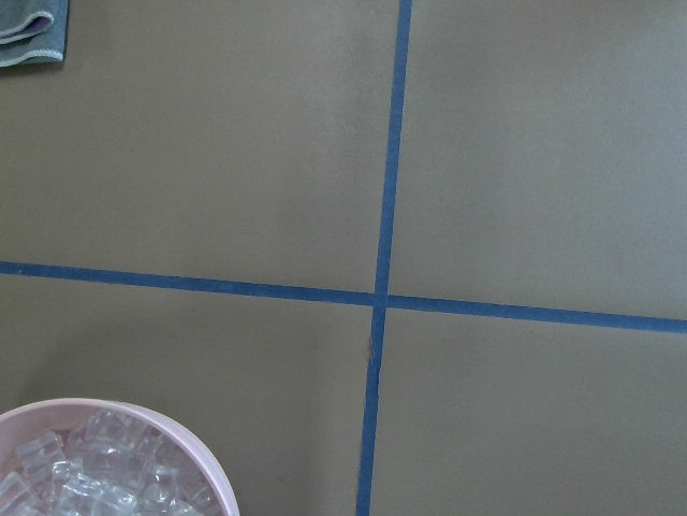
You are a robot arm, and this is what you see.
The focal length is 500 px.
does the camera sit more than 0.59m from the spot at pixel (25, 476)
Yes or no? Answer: no
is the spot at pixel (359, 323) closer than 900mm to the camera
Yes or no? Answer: yes
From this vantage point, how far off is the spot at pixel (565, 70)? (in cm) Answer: 40.3cm
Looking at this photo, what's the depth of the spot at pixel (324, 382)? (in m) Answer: 0.379m
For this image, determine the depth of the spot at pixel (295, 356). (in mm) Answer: 382mm
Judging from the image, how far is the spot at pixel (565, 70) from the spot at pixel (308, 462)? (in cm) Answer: 37.0cm
